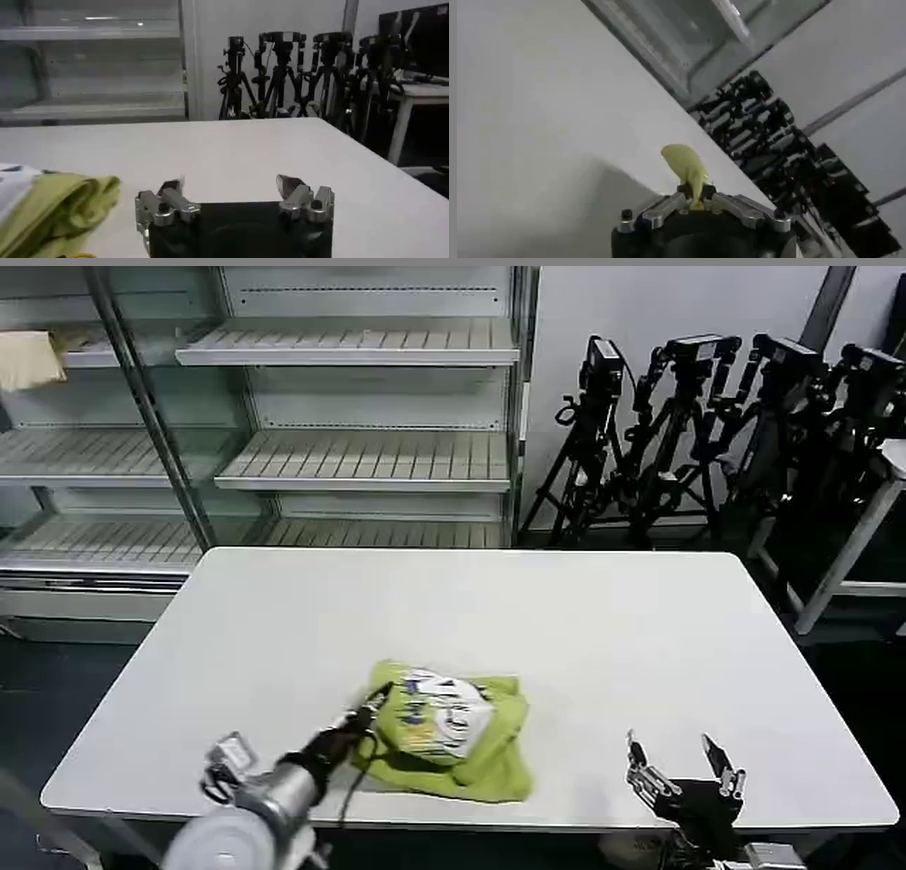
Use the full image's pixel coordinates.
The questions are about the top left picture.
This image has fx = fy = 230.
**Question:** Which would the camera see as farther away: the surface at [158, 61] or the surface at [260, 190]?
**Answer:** surface at [158, 61]

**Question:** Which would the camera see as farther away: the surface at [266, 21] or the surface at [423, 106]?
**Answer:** surface at [266, 21]

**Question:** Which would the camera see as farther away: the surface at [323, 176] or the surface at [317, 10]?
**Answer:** surface at [317, 10]

